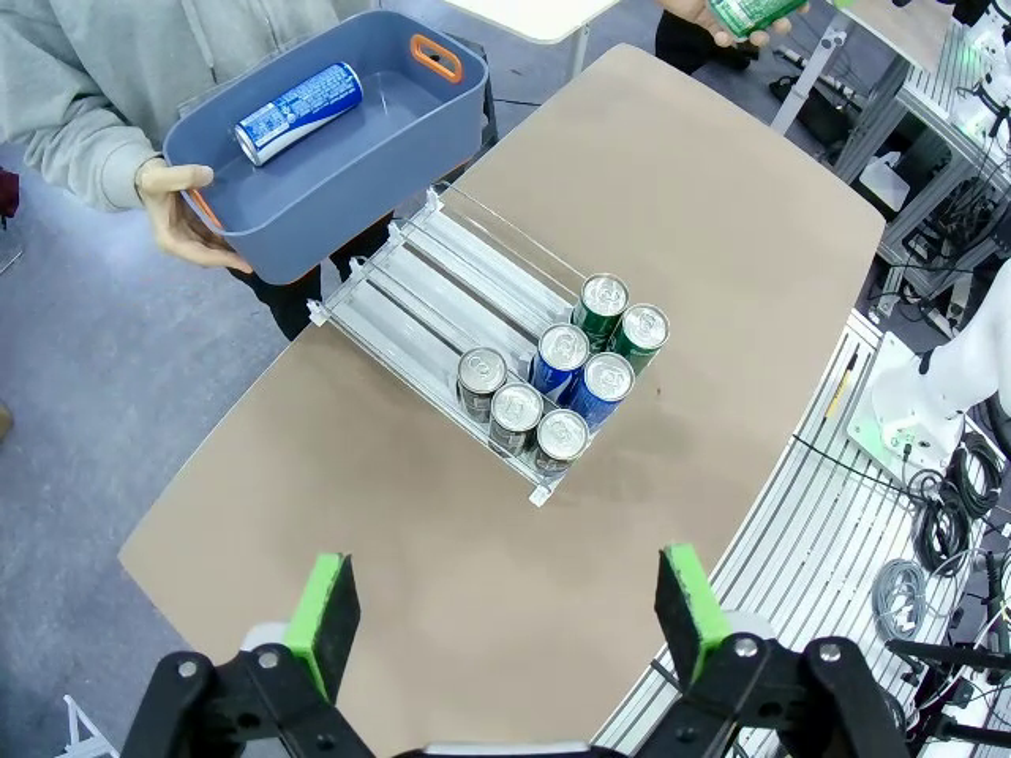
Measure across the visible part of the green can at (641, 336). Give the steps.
Physical size ≈ 4.9 cm
Edge pixels: (621, 321), (659, 350)
Size in pixels = √((659 - 621)² + (350 - 321)²) = 48 px
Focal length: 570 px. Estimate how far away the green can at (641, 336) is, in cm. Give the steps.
Depth = focal length · physical size / size in pixels = 570 · 4.9 / 48 = 58.2 cm
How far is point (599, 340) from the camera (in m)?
0.64
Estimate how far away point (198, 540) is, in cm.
61.4
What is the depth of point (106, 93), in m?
0.45
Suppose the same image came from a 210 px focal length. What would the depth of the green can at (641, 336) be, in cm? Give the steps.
Depth = focal length · physical size / size in pixels = 210 · 4.9 / 48 = 21.4 cm
